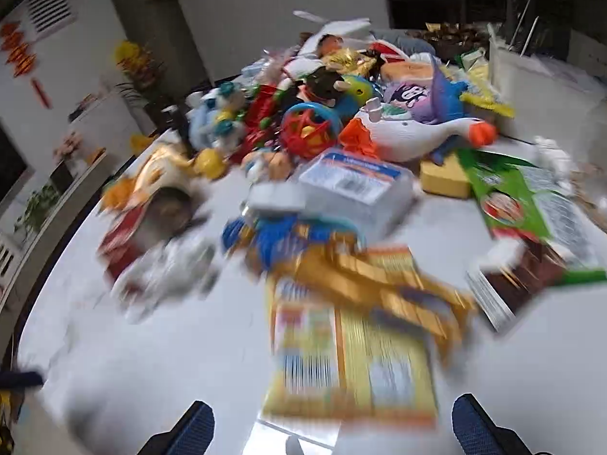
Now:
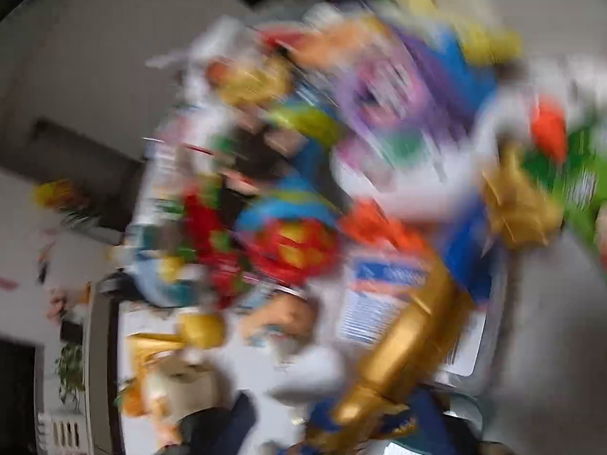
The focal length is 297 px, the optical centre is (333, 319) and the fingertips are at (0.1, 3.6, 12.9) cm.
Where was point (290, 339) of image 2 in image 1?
[269, 174]
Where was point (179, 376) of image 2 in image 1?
[179, 167]
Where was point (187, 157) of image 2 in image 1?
[279, 74]
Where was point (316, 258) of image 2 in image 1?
[316, 142]
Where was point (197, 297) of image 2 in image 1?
[228, 140]
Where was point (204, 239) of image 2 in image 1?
[256, 117]
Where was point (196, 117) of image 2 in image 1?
[299, 61]
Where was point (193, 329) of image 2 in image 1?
[211, 155]
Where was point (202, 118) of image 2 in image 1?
[303, 63]
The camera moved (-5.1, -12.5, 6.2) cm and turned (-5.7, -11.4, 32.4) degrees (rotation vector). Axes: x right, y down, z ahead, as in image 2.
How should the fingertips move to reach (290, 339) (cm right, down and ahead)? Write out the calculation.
Same point in image 1: (269, 174)
Lens distortion: significant, but it mostly cancels in the depth
Corrected for the turn = (269, 174) rotated by (5.7, 11.4, -32.4) degrees = (249, 187)
Disparity in y = 187 − 339 = -152 px
Pixels from centre = 187 − 319 = -132 px
Depth = (focal length × move down − pixels from centre × move ahead) / disparity = (297 × (-12.5) − (-132) × 6.2) / (-152) = (-3712.5 − (-818.4)) / (-152) = -2894.1 / (-152) = 19.0 cm
Right of the camera = (x − centre x) × depth / focal length = (290 − 333) × 19.0 / 297 = -2.8 cm
Down from the camera = (y − centre y) × depth / focal length = (339 − 319) × 19.0 / 297 = 1.3 cm
From the fingertips = (right, down, depth) − fingertips = (-2.8, 1.3, 19.0) − (0.1, 3.6, 12.9) = (-2.9, -2.3, 6.1) cm
Between the fingers? no
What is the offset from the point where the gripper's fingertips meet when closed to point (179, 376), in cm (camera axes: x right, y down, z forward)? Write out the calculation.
Same point in image 1: (179, 167)
Lens distortion: too large to triangulate
Estimated depth ≈ 21.2 cm
Right of the camera ≈ -12.3 cm
Down from the camera ≈ 4.6 cm
From the fingertips = (right, down, depth) − fingertips = (-12.3, 4.6, 21.2) − (0.1, 3.6, 12.9) = (-12.4, 1.0, 8.3) cm
Between the fingers? no
